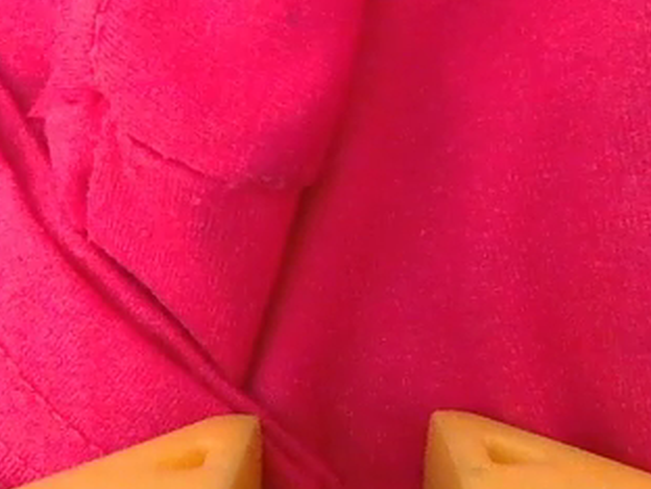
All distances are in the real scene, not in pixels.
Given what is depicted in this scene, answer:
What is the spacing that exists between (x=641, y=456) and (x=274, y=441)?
4.0cm

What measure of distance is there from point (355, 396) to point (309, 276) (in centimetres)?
1.5

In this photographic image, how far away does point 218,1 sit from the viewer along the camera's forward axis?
0.292 feet

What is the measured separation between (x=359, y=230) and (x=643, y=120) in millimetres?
35

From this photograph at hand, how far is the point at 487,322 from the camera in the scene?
0.310 feet

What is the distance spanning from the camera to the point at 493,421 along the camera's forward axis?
0.293 feet

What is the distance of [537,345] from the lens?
0.093 m

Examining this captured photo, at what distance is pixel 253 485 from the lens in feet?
0.293

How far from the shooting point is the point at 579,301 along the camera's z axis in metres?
0.091

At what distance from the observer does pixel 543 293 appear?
0.093m

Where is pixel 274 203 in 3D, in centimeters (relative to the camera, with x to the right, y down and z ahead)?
(-0.6, -0.5, 9.5)

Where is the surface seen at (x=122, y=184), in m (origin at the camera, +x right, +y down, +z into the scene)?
(-0.023, -0.007, 0.093)

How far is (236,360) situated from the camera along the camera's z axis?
0.097 meters

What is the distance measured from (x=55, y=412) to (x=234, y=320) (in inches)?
0.90

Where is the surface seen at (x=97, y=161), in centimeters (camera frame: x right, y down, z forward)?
(-2.7, -1.0, 9.6)

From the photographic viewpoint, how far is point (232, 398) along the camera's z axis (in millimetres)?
96

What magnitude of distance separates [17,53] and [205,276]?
4.3 cm

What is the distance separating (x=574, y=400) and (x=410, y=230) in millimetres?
26
